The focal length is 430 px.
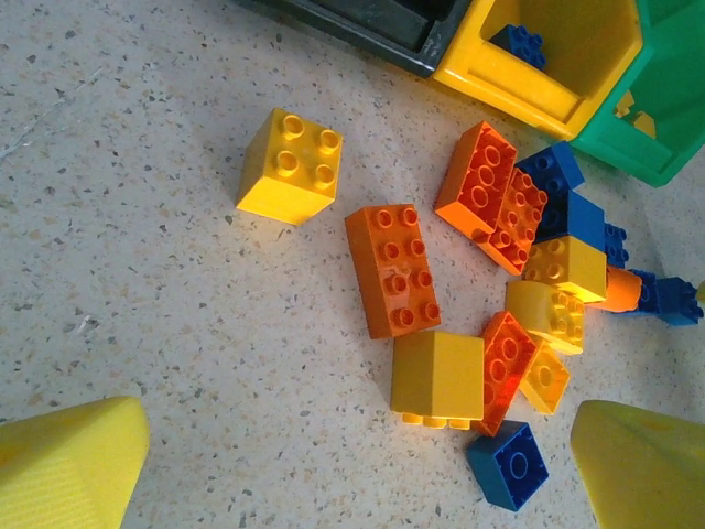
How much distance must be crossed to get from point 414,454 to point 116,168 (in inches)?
7.46

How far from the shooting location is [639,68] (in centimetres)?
26.7

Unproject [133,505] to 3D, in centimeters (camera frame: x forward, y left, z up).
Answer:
(15.1, 7.8, -8.6)

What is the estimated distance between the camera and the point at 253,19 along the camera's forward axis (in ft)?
0.716

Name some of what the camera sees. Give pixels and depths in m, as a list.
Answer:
- mixed legos (393,269): 0.207 m

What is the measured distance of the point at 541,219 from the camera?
28.5 centimetres

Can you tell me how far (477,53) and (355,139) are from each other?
3.21 inches

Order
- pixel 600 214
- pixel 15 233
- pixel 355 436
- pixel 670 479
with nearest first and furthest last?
pixel 670 479 → pixel 15 233 → pixel 355 436 → pixel 600 214

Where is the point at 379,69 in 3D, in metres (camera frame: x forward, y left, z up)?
(0.255, -0.016, 0.116)

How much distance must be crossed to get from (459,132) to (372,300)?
0.456 feet

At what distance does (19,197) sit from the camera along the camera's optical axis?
15.4cm

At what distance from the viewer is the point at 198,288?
179 millimetres

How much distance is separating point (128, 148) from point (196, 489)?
13.9 centimetres

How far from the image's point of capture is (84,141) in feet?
0.552

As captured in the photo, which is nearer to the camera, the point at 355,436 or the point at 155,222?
the point at 155,222

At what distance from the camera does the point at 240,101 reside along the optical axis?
205mm

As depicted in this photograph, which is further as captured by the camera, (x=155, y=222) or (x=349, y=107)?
(x=349, y=107)

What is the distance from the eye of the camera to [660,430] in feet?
0.243
